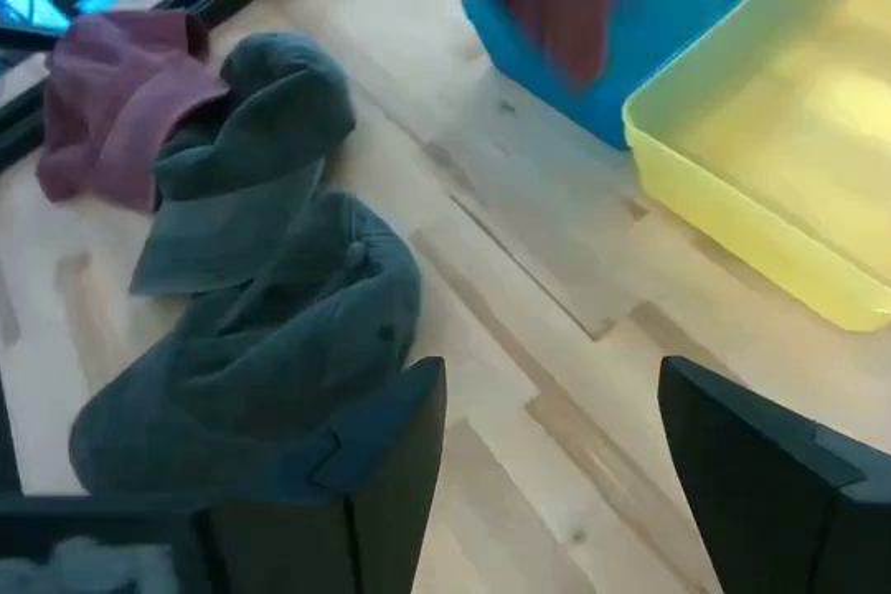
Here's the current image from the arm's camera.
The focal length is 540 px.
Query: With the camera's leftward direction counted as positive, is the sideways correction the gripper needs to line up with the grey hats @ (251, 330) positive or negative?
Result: Positive.
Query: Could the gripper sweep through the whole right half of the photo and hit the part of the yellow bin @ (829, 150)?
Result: Yes.
